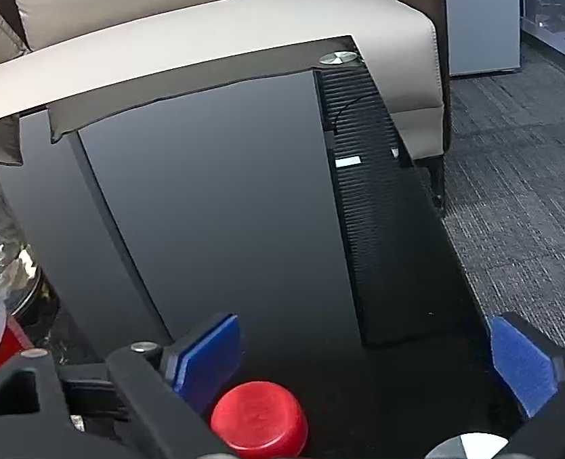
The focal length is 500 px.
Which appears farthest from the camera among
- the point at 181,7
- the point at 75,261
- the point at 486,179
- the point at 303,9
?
the point at 181,7

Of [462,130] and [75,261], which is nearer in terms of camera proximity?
[75,261]

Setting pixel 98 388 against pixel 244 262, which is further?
pixel 244 262

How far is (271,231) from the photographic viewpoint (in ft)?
0.90

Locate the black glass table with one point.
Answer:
[236,216]

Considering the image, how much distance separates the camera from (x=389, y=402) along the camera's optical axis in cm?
17.6

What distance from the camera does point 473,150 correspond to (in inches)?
47.40

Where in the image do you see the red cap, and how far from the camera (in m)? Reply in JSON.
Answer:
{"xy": [259, 424], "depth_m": 0.162}

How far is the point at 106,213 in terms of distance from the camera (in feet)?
1.09

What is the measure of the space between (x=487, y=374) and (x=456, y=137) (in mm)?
1203

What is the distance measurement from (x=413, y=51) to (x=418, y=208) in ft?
2.01

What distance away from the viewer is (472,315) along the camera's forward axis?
0.648 ft

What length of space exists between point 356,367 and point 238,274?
84 millimetres

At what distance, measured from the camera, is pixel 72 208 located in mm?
349

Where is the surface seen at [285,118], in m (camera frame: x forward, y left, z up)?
(0.394, -0.001, 0.088)

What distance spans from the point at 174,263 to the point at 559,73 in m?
1.67

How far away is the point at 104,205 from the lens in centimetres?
34.3

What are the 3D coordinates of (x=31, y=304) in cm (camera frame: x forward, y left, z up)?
(26.6, 14.8, -4.4)

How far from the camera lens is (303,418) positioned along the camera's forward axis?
16.6 cm
